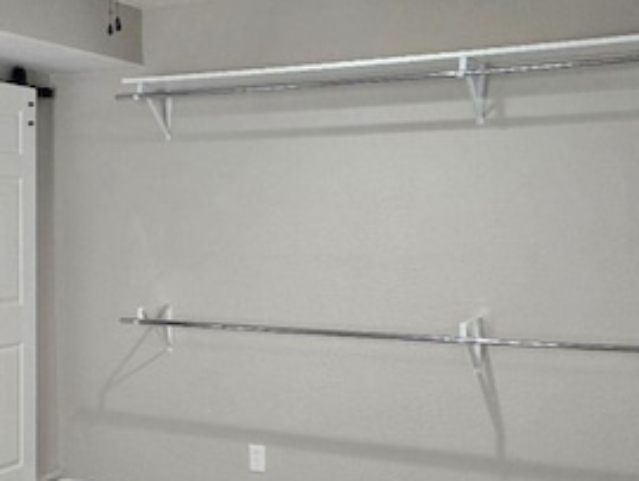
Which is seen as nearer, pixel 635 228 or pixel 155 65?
pixel 635 228

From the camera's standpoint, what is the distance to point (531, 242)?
3.96 meters

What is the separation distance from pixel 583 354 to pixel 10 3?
8.11 feet

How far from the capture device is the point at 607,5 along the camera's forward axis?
12.6ft

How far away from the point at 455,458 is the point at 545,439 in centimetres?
36

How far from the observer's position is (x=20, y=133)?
14.4 feet

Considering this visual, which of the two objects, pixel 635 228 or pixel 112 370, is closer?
pixel 635 228

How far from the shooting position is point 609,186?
3.84 m

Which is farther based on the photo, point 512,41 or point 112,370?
point 112,370

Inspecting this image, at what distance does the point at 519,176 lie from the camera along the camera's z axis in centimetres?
397

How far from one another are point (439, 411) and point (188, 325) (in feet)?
3.78

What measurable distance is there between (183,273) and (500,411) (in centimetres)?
150

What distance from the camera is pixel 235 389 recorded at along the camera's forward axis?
4.46 meters

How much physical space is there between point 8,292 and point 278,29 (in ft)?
5.34

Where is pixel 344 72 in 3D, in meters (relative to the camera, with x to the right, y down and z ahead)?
(0.09, -0.68, 4.22)

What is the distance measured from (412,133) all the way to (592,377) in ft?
3.77

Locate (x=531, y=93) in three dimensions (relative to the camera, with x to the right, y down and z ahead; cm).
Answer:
(77, -53, 395)

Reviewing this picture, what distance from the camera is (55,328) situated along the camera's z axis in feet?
15.6

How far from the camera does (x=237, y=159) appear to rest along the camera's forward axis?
14.5 feet

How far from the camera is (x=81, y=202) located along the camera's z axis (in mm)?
4721

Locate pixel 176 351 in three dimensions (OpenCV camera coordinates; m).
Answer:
(-0.66, 0.51, 4.58)
